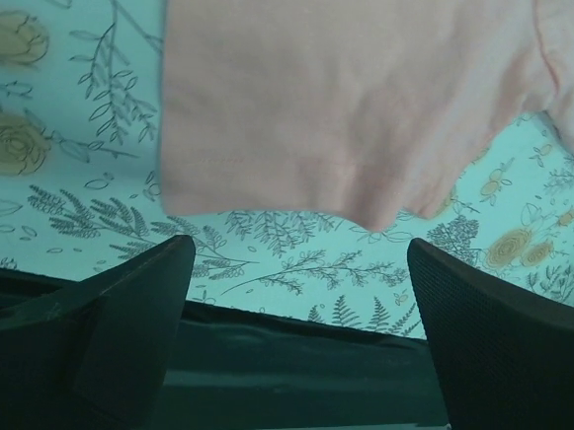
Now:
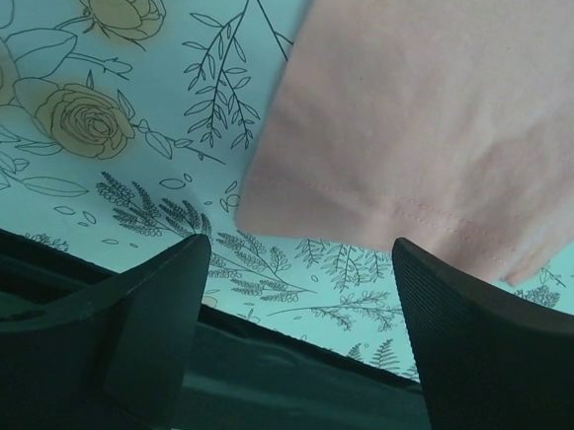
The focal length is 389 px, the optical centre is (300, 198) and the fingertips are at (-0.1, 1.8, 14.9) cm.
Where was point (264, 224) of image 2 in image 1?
[190, 205]
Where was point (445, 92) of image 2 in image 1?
[304, 59]
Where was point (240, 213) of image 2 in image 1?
[165, 200]
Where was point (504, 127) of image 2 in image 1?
[366, 79]
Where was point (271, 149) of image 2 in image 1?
[174, 136]
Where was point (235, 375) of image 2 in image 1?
[210, 362]
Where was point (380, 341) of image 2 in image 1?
[334, 299]
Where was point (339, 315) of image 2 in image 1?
[286, 280]
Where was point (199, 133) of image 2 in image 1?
[107, 134]
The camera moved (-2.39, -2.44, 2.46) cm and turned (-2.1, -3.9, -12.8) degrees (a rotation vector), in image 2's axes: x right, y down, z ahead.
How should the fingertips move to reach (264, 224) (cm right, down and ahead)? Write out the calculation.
In image 1: (190, 205)
Lens distortion: small
With the camera's turn undone = (190, 205) rotated by (2.1, 3.9, 12.8) degrees = (221, 170)
Shift in y = 170 - 224 = -54 px
Pixels from centre = 170 - 198 = -28 px
Depth = (focal length × move down - pixels from centre × move ahead) / shift = (389 × (-2.44) - (-28) × 2.46) / (-54) = (-949.16 - (-68.88)) / (-54) = -880.28 / (-54) = 16.3 cm
Right of the camera = (x - centre x) × depth / focal length = (264 - 300) × 16.3 / 389 = -1.5 cm
Down from the camera = (y - centre y) × depth / focal length = (224 - 198) × 16.3 / 389 = 1.1 cm
From the fingertips = (right, down, depth) - fingertips = (-1.5, 1.1, 16.3) - (-0.1, 1.8, 14.9) = (-1.4, -0.7, 1.4) cm
Between the fingers? maybe
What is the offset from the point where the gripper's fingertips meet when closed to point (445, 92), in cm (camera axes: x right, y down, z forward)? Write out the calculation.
In image 1: (304, 59)
Lens distortion: small
With the camera's turn undone = (304, 59) rotated by (2.1, 3.9, 12.8) degrees = (364, 49)
Shift in x = 364 - 445 = -81 px
Pixels from centre = 364 - 300 = 64 px
Depth = (focal length × move right - pixels from centre × move ahead) / shift = (389 × (-2.39) - 64 × 2.46) / (-81) = (-929.71 - 157.44) / (-81) = -1087.15 / (-81) = 13.4 cm
Right of the camera = (x - centre x) × depth / focal length = (445 - 300) × 13.4 / 389 = 5.0 cm
Down from the camera = (y - centre y) × depth / focal length = (92 - 198) × 13.4 / 389 = -3.7 cm
From the fingertips = (right, down, depth) - fingertips = (5.0, -3.7, 13.4) - (-0.1, 1.8, 14.9) = (5.1, -5.5, -1.5) cm
Between the fingers? no
